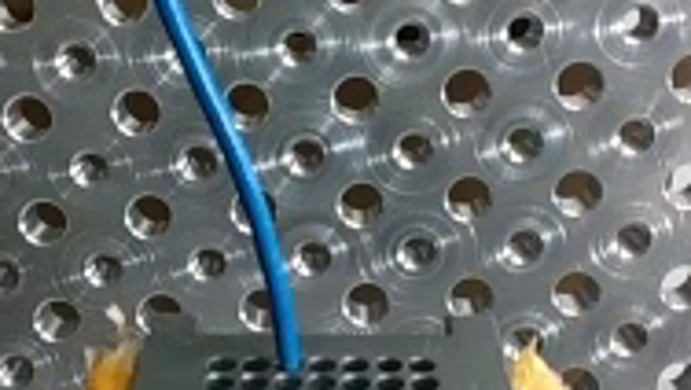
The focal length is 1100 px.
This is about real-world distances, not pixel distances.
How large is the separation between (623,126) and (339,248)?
0.057 meters

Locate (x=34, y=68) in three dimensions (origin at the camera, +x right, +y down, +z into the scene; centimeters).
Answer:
(-5.6, -2.3, 19.8)

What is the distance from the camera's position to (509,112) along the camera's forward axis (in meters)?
0.202

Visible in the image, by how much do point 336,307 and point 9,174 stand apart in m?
0.066

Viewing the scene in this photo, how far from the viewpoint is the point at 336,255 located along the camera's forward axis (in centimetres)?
21.0

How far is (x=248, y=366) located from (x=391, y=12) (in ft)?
0.311

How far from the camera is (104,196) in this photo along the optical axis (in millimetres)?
205

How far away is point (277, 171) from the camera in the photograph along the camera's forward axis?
0.205 m

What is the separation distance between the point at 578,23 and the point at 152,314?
97 mm

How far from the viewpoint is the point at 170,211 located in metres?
0.208

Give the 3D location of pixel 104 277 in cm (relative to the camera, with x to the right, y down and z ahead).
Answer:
(-4.7, 1.6, 21.2)

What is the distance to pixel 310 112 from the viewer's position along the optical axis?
20.2cm

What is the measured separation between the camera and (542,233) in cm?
20.9

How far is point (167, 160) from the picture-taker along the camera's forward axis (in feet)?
0.668

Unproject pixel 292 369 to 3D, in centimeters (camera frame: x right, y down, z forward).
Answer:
(-0.6, 1.9, 11.7)

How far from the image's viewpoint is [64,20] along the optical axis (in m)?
0.196

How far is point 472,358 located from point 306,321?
9.7cm
